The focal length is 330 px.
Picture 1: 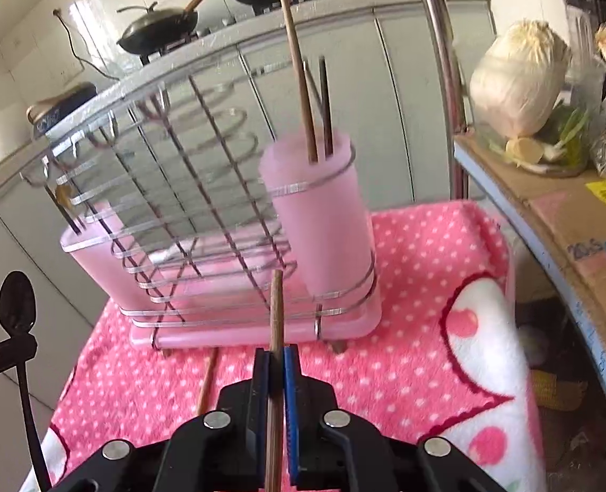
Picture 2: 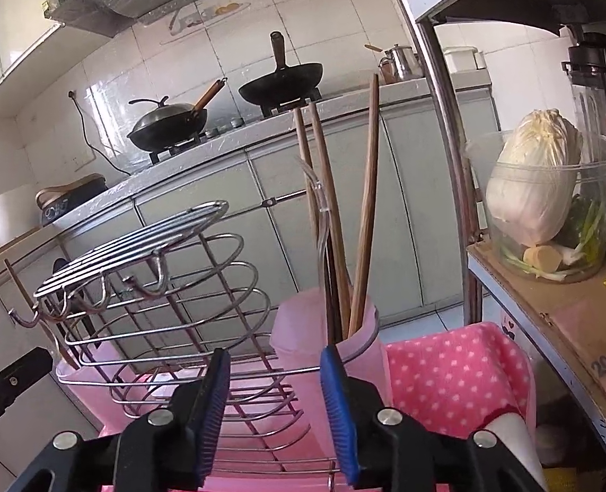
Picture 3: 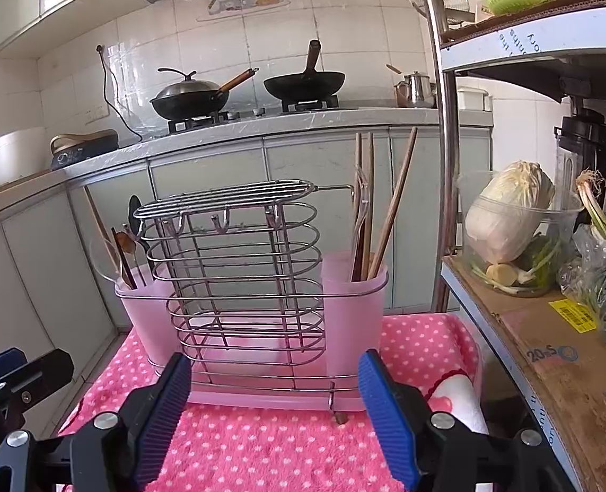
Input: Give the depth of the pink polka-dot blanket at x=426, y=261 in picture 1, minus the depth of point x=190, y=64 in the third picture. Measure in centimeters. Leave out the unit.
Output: -103.0
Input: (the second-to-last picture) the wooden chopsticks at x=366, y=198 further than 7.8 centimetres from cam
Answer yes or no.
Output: Yes.
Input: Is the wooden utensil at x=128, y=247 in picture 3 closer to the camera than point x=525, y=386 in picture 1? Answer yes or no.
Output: No.
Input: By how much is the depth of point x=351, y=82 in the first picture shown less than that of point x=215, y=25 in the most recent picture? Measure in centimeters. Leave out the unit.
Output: 41.8
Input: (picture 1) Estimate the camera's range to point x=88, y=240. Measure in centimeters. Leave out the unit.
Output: 23.7
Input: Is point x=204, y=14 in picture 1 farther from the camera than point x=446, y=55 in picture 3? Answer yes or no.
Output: Yes.
